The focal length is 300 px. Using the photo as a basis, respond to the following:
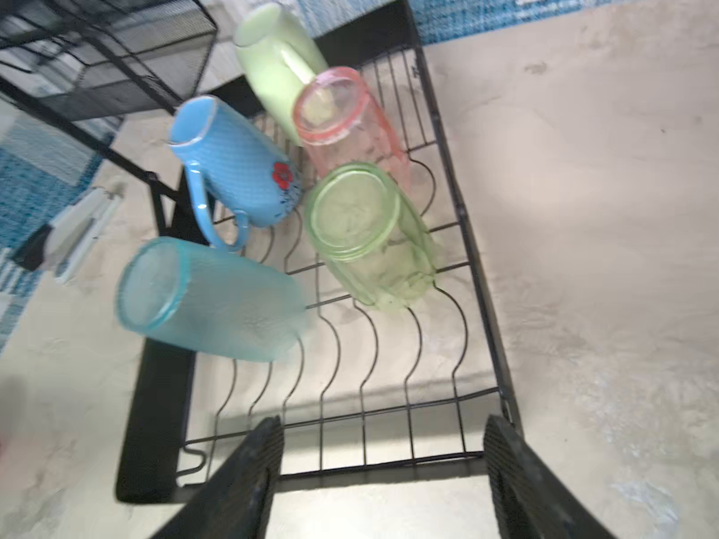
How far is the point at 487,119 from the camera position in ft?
1.000

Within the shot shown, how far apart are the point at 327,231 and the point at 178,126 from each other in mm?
181

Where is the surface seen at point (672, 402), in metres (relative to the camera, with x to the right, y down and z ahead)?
(0.202, 0.080, 0.181)

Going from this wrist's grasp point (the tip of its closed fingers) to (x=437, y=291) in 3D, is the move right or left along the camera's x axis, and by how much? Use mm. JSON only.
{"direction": "right", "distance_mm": 60}

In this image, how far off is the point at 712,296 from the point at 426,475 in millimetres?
228

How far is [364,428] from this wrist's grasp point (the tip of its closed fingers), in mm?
167

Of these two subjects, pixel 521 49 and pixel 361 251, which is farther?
pixel 521 49

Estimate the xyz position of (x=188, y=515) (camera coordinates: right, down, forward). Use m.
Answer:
(-0.033, 0.045, 0.063)

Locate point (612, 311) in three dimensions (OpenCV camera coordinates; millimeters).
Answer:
(186, 29, 208)

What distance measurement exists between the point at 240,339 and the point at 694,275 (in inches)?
13.23

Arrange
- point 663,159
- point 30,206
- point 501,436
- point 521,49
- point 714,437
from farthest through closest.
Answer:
point 30,206 → point 521,49 → point 663,159 → point 714,437 → point 501,436

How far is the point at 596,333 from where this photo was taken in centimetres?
20.8

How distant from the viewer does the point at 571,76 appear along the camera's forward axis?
0.285 metres

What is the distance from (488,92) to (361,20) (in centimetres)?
16.1

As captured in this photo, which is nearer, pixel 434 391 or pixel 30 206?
pixel 434 391

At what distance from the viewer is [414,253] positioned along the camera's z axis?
21.5cm

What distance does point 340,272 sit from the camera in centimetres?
20.8

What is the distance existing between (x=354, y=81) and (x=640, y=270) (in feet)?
0.823

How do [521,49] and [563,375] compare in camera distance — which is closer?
[563,375]

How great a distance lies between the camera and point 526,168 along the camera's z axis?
0.885 ft

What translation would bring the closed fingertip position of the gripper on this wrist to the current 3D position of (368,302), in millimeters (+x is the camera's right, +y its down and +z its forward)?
(0, -25, 153)

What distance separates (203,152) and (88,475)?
0.354 m

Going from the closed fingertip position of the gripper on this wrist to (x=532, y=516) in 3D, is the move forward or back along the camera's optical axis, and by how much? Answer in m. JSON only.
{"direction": "back", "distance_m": 0.030}

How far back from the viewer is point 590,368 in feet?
0.666

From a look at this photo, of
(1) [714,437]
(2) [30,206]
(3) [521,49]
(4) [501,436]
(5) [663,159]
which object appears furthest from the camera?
(2) [30,206]

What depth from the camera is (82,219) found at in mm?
502

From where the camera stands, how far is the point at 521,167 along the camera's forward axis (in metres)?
0.272
